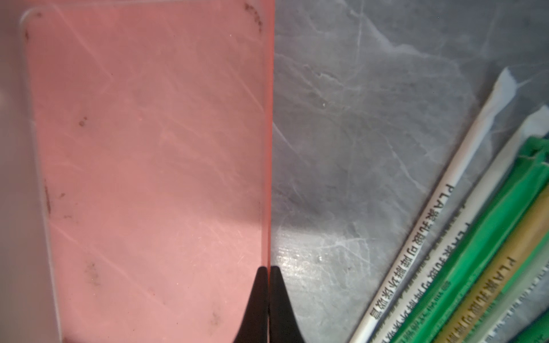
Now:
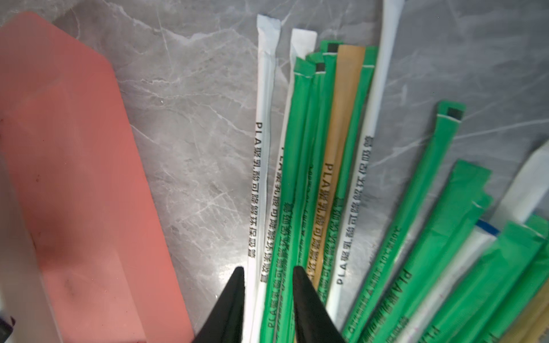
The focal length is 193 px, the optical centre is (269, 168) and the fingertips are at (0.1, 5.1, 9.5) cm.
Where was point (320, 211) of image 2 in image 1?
[481, 300]
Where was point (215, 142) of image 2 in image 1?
[375, 181]
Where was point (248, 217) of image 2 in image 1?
[383, 275]
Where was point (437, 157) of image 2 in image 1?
out of view
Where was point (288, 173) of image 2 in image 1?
[465, 253]
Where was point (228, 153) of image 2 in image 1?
[386, 198]
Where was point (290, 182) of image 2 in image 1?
[461, 262]
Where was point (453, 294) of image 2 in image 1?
out of view
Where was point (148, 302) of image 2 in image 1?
out of view
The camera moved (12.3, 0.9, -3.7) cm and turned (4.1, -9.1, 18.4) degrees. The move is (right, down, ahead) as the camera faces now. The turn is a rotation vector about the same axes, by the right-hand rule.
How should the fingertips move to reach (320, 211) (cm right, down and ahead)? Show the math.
In image 1: (481, 300)
Lens distortion: small
With the camera's turn undone = (481, 300) rotated by (-4.1, 9.1, -18.4) degrees = (625, 254)
Disparity in x = 625 - 320 = 305 px
Pixels from centre = 625 - 269 = 356 px
Depth = (focal length · move right - pixels from centre · move ahead) / disparity = (193 · 12.3 - 356 · (-3.7)) / 305 = (2373.9 - (-1317.2)) / 305 = 3691.1 / 305 = 12.1 cm
Right of the camera ≈ 3.2 cm
Down from the camera ≈ 2.5 cm
Offset = (right, down, depth) - fingertips = (3.2, 2.5, 12.1) - (0.1, 5.1, 9.5) = (3.1, -2.6, 2.6) cm
Between the fingers? no
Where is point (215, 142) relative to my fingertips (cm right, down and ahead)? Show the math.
In image 1: (375, 181)
Lens distortion: small
With the camera's turn undone = (375, 181) rotated by (-4.1, 9.1, -18.4) degrees = (420, 154)
Disparity in x = 420 - 215 = 205 px
Pixels from centre = 420 - 269 = 151 px
Depth = (focal length · move right - pixels from centre · move ahead) / disparity = (193 · 12.3 - 151 · (-3.7)) / 205 = (2373.9 - (-558.7)) / 205 = 2932.6 / 205 = 14.3 cm
Right of the camera = (x - centre x) · depth / focal length = (215 - 269) · 14.3 / 193 = -4.0 cm
Down from the camera = (y - centre y) · depth / focal length = (142 - 168) · 14.3 / 193 = -1.9 cm
Offset = (right, down, depth) - fingertips = (-4.0, -1.9, 14.3) - (0.1, 5.1, 9.5) = (-4.1, -7.0, 4.8) cm
Between the fingers? no
